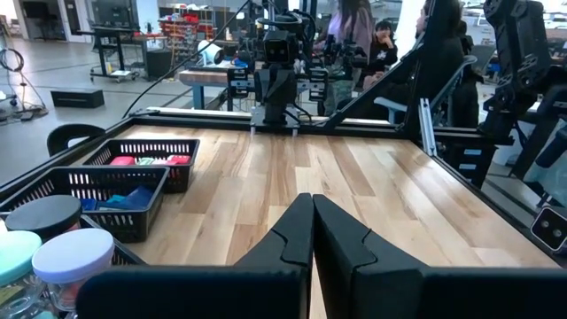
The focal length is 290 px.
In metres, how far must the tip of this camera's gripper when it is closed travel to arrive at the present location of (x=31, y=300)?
0.22

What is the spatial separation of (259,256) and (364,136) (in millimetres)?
665

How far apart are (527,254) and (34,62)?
509.7cm

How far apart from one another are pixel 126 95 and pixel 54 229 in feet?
12.32

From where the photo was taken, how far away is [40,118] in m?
2.84

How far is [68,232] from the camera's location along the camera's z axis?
202 millimetres

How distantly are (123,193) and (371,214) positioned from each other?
0.35 metres

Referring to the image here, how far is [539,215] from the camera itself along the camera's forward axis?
1.241ft

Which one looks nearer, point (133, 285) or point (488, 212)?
point (133, 285)

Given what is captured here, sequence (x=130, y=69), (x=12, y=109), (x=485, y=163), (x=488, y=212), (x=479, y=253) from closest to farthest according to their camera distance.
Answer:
(x=479, y=253) < (x=488, y=212) < (x=485, y=163) < (x=12, y=109) < (x=130, y=69)

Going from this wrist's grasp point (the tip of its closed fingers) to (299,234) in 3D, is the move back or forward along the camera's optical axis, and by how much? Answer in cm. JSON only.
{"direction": "back", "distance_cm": 3.7}

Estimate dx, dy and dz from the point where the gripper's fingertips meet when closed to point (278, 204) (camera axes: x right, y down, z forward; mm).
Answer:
(-20, 42, 306)

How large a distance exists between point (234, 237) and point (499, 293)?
13.17 inches

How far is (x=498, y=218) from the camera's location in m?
0.40

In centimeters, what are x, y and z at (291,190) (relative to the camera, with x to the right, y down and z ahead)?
(1.0, 4.5, 45.0)

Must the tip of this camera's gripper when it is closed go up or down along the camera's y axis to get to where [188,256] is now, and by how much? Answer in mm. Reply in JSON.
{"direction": "down", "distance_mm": 86}

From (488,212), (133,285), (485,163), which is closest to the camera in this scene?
(133,285)

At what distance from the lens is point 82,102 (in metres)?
3.10

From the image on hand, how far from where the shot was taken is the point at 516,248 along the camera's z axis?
349 millimetres

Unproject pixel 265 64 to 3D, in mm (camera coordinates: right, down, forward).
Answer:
(-35, -171, 499)

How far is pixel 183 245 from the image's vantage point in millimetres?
332

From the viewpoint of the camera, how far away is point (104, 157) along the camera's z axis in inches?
19.29

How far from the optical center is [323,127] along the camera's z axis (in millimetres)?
696

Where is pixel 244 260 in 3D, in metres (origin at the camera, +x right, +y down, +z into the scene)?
(-0.009, 0.021, 0.060)

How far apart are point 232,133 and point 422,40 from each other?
0.50 m

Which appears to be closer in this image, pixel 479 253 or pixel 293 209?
pixel 293 209

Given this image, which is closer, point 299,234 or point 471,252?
point 299,234
